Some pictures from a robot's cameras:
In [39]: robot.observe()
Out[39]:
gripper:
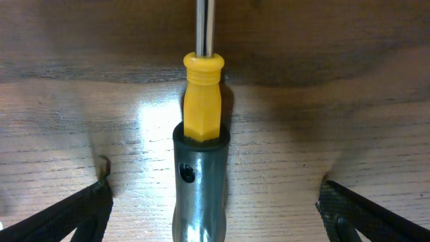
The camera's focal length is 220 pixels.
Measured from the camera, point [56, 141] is 8 centimeters away.
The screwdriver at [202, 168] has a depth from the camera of 7 centimeters.
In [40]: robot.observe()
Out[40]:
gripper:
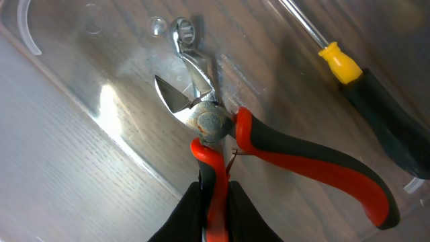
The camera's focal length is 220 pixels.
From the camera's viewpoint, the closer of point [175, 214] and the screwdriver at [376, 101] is point [175, 214].
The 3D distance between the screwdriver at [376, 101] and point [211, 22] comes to 11 centimeters.
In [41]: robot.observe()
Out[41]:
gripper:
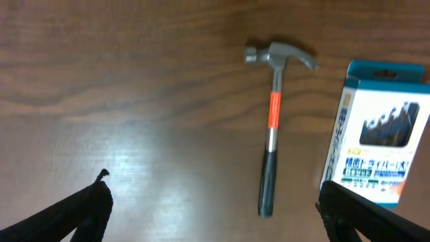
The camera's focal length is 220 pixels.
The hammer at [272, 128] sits 21 centimeters from the camera.
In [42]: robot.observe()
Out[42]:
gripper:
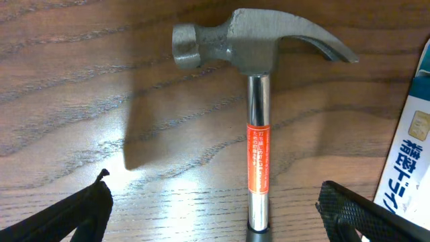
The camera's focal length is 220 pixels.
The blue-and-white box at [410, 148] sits 10 centimeters from the camera.
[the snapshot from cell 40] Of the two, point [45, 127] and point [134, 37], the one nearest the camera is point [134, 37].
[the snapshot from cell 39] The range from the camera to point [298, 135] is 8 centimeters.
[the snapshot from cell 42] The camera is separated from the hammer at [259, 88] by 8 centimeters.
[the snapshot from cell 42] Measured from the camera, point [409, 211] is 10 centimeters away.
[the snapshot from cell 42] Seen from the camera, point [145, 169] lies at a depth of 11 centimeters.
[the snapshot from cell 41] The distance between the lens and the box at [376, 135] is 21 centimeters.
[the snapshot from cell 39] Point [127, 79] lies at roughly 7 centimeters from the camera.
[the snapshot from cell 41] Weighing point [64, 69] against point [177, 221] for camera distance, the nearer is point [64, 69].
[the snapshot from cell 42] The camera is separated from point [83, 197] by 8 centimeters.
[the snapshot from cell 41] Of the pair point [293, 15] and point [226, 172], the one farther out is point [226, 172].
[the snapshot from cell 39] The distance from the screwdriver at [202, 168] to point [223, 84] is 3 centimeters.
